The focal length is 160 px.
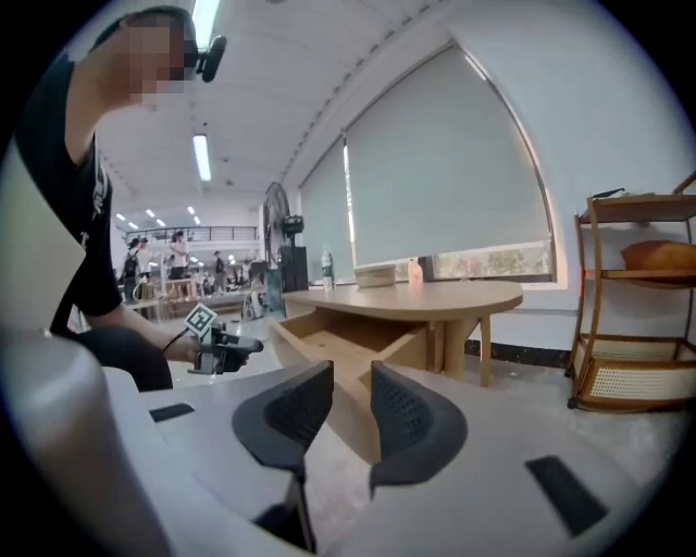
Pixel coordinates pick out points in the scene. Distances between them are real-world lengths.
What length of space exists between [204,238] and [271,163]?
3281mm

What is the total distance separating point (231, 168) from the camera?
285.6 centimetres

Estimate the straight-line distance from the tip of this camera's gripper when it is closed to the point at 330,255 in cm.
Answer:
78.6

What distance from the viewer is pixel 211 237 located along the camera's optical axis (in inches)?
168.61

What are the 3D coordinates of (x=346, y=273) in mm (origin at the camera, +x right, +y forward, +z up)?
(-62, 2365, 40)

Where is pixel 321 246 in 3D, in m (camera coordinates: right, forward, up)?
(-0.532, 2.940, 0.546)

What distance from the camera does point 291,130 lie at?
7.640 ft

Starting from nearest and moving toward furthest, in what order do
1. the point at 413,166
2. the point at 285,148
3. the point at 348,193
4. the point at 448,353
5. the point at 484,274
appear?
the point at 448,353 → the point at 484,274 → the point at 413,166 → the point at 348,193 → the point at 285,148

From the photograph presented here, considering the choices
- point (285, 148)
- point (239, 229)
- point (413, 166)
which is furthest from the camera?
point (239, 229)

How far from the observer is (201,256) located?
4.183m

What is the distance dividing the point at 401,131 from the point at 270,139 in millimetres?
2580

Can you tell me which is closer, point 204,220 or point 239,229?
point 204,220

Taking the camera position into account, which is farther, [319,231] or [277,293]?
[277,293]

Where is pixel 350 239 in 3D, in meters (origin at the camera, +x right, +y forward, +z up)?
(0.001, 2.206, 0.497)

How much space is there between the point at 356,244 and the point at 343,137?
183.3 cm

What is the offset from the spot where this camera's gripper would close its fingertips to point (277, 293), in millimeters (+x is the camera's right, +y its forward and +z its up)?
(-1560, 3262, -309)

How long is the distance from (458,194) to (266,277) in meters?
3.556

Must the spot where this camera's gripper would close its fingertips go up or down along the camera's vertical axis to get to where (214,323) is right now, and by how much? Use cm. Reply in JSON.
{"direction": "down", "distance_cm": 5.3}

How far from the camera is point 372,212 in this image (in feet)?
6.036

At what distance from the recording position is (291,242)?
1612 mm

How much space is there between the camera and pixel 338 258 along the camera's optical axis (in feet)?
8.200

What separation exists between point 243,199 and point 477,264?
17.323 feet

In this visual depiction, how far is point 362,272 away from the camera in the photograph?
2.769 feet

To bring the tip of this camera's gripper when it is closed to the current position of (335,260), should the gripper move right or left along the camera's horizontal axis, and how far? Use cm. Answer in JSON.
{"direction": "left", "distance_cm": 23.1}

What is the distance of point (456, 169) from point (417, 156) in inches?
17.16

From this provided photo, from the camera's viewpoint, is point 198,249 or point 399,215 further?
point 198,249

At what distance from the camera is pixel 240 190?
3.800 meters
